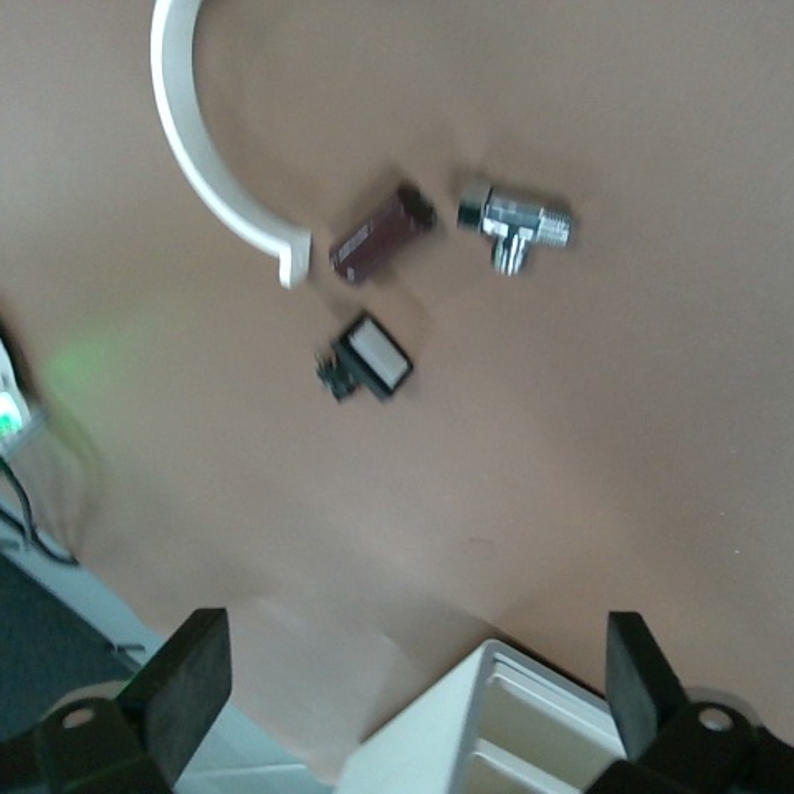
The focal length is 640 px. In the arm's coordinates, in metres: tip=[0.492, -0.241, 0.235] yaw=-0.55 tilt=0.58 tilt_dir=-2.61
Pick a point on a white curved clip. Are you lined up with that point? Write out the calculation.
White curved clip: pixel (230, 202)
Where the gripper would land: (565, 278)
Gap right in the picture: about -0.196 m
Gap up in the picture: about 0.033 m
Picture right, in the arm's axes = (cos(yaw), sin(yaw)) = (cos(-0.55), sin(-0.55)) = (0.853, -0.523)
Picture up, in the arm's axes = (-sin(yaw), cos(yaw)) = (0.523, 0.853)
Move = gap right * picture right + gap up * picture up = -0.196 * (0.853, -0.523) + 0.033 * (0.523, 0.853) = (-0.150, 0.131) m
New position = tip + move = (0.492, -0.241) + (-0.150, 0.131) = (0.342, -0.110) m
Distance to move = sqrt((-0.150)^2 + 0.131^2) = 0.199 m
Lined up (within 0.02 m)? 0.199 >= 0.02, so no
